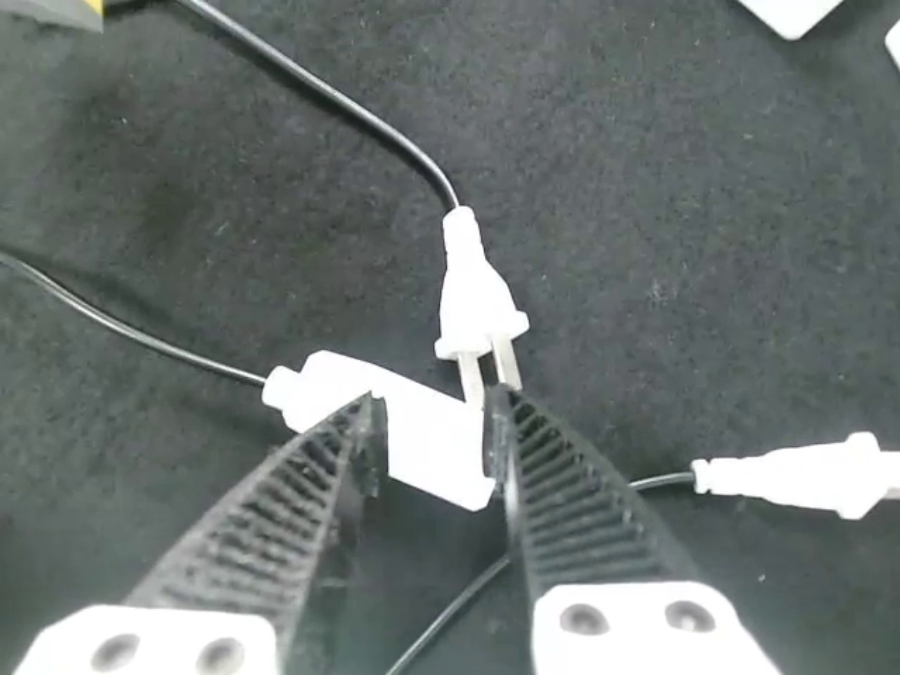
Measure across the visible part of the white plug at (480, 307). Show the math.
Real size ≈ 2.0 cm
Opposite edges: (440, 305), (516, 310)
Size in pixels = √((516 − 440)² + (310 − 305)²) = 76 px
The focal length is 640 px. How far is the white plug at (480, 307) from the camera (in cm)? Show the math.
Depth = focal length × real size / size in pixels = 640 × 2.0 / 76 = 16.8 cm
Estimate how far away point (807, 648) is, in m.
0.151
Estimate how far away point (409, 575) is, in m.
0.158
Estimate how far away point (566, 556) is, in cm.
8.8
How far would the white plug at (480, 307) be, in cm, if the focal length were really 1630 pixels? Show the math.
Depth = focal length × real size / size in pixels = 1630 × 2.0 / 76 = 42.9 cm
